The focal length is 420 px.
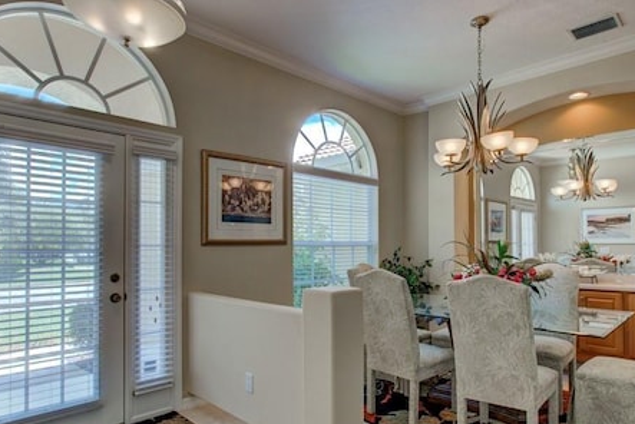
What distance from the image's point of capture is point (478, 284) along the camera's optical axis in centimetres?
228

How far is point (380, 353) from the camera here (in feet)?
9.48

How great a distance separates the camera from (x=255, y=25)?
3473mm

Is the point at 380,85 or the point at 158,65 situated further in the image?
the point at 380,85

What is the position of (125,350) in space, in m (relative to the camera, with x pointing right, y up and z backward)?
(-1.32, -0.96, -2.88)

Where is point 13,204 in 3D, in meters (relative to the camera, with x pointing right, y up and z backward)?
(-1.76, 0.03, -2.53)

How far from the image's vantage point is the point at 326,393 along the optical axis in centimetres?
197

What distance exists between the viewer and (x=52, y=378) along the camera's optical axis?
2551mm

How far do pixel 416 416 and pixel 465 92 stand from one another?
3.41 metres

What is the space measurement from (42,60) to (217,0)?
1.21m

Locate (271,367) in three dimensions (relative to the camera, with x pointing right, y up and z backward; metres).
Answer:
(-0.27, -0.93, -2.44)

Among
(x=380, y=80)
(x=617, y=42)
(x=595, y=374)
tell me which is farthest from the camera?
(x=380, y=80)

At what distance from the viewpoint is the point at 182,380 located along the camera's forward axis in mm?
3166

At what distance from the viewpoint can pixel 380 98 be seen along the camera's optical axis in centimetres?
501

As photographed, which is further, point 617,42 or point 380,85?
point 380,85

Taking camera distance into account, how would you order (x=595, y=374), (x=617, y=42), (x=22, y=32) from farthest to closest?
1. (x=617, y=42)
2. (x=22, y=32)
3. (x=595, y=374)

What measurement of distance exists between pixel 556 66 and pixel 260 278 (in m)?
3.40

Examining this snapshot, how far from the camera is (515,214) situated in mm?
5065

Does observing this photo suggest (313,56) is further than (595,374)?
Yes

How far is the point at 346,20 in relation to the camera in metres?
3.35

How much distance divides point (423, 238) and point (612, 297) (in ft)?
6.57

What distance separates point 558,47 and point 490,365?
2.94 meters

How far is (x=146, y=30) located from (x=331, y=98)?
2.69 m
